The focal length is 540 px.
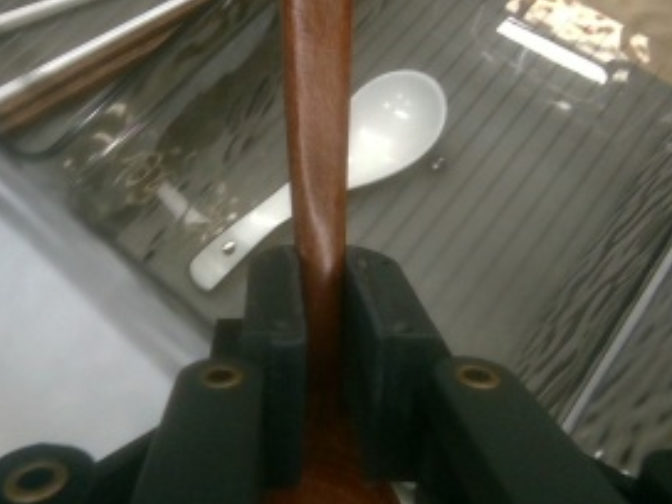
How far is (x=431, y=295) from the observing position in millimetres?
236

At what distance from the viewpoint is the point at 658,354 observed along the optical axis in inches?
7.74

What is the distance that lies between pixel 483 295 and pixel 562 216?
0.179 ft

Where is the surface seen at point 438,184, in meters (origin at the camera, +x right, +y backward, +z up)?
(0.046, -0.254, 0.031)

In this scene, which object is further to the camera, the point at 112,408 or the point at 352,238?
the point at 352,238

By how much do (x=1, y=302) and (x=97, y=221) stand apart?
0.180 ft

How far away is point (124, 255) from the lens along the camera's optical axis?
9.08 inches

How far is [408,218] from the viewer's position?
24.7 centimetres

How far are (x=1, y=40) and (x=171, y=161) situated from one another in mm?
130

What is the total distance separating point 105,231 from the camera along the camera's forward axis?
231 millimetres

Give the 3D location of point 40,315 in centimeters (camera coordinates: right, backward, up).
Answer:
(-12.8, -21.9, -2.7)

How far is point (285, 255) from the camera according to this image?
0.097 metres

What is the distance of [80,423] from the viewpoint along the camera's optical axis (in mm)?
206

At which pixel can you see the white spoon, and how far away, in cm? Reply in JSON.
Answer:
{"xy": [364, 129], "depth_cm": 24.3}

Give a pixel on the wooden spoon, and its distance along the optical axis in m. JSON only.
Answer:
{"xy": [317, 105], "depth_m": 0.091}

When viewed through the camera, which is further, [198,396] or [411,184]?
[411,184]

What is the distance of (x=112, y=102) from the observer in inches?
6.75

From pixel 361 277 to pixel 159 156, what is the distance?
14.6 centimetres
